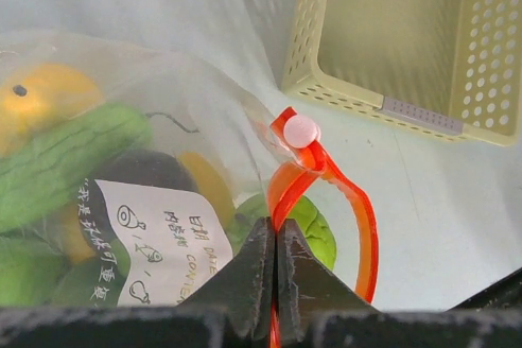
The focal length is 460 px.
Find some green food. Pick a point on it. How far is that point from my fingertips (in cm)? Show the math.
Where the fingertips would meet: pixel (278, 229), depth: about 14.9 cm
Green food: pixel (28, 183), depth: about 25.8 cm
Ahead = object depth - fingertip depth = 25.8 - 14.9 = 10.9 cm
Right of the fingertips: about -14.3 cm
Down from the fingertips: about -1.2 cm
Straight-line distance = sqrt(ahead^2 + right^2 + down^2) = sqrt(10.9^2 + (-14.3)^2 + (-1.2)^2) = 18.0 cm
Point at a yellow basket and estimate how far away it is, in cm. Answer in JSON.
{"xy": [406, 55], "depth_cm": 46.0}
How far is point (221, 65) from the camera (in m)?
0.388
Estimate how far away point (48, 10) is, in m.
0.340
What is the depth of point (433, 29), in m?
0.478
